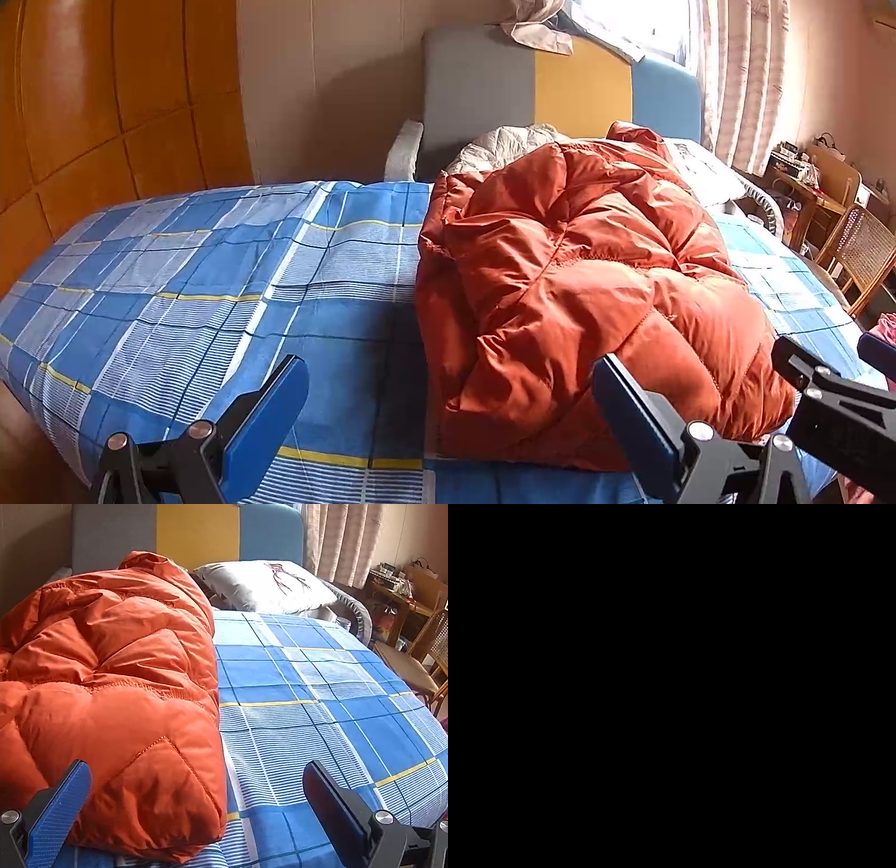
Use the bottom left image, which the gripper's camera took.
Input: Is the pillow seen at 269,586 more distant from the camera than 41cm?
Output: yes
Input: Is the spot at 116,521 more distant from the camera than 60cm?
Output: yes
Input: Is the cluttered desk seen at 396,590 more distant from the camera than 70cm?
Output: yes
